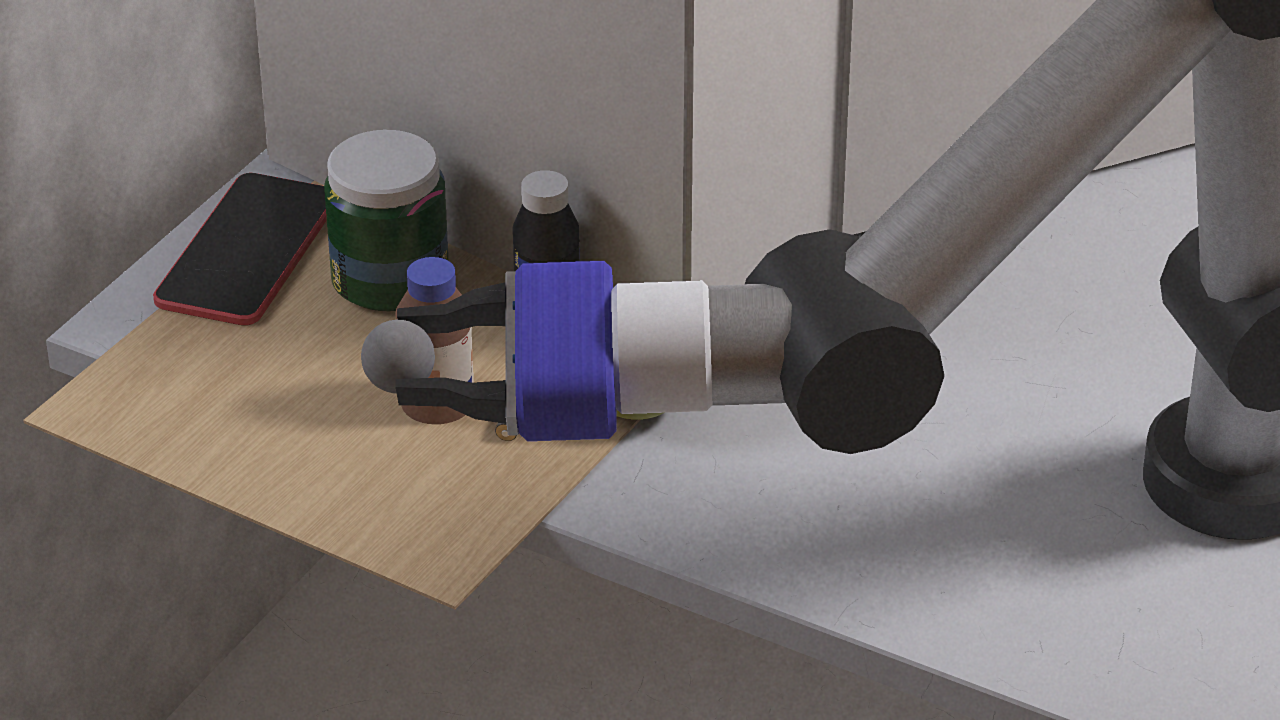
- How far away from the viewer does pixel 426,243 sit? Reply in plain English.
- Roughly 7.0 ft.
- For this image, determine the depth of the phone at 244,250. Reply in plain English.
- 7.2 ft from the camera.
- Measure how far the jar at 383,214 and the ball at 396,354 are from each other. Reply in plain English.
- Roughly 1.3 ft in a straight line.
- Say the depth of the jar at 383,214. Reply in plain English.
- I'd estimate 6.9 ft.
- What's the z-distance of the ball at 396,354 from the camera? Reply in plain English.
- Somewhere near 5.7 ft.
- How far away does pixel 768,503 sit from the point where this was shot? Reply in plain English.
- It's about 6.6 ft away.
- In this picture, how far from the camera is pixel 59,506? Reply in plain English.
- Approximately 9.3 ft.
